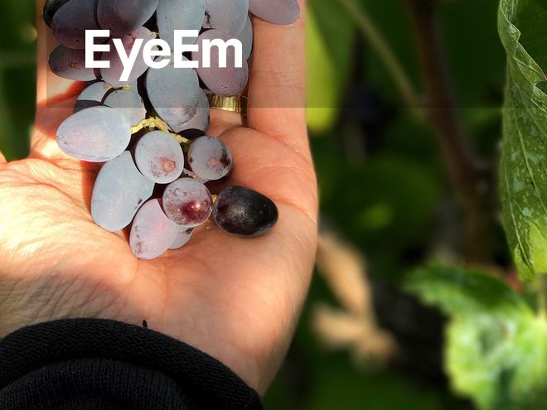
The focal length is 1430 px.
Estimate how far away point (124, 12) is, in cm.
42.6
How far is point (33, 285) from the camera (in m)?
0.43
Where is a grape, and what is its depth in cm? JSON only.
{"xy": [118, 193], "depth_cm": 43.9}
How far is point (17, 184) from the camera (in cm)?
45.0
